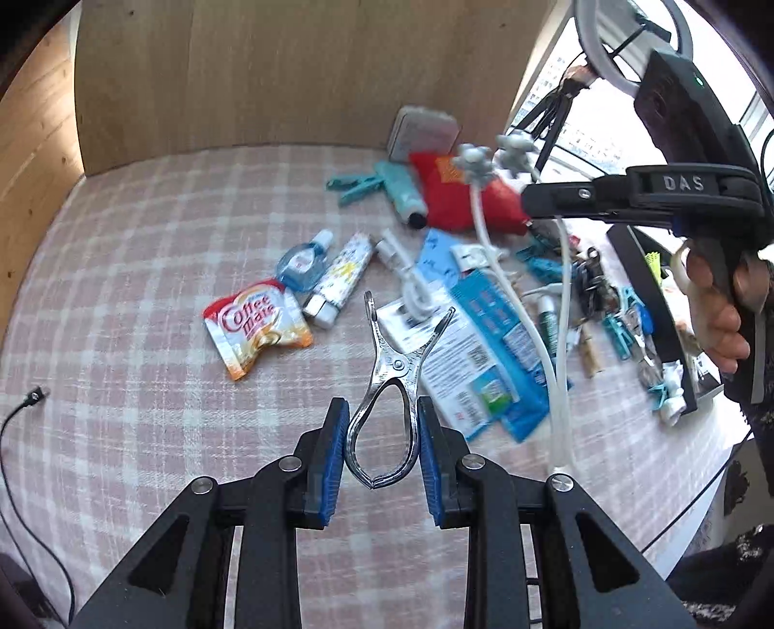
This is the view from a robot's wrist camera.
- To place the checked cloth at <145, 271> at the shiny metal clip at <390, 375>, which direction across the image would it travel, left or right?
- Right.
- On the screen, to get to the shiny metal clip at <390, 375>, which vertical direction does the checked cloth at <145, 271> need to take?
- Down.
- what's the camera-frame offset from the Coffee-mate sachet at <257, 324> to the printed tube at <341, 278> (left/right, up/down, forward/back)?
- Right: 1.9 in / up: 1.2 in / forward: 1.0 in.
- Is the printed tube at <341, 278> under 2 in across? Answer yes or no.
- Yes.
